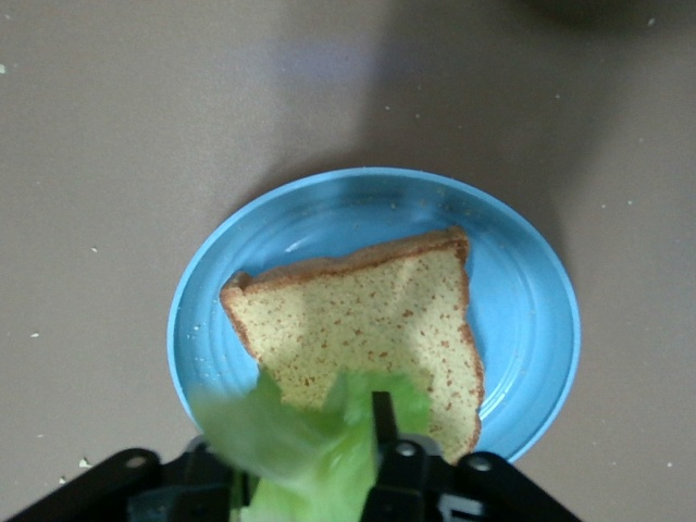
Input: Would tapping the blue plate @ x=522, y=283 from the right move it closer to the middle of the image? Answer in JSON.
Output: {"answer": "yes"}
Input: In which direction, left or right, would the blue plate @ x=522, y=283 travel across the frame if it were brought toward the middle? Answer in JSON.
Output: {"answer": "left"}
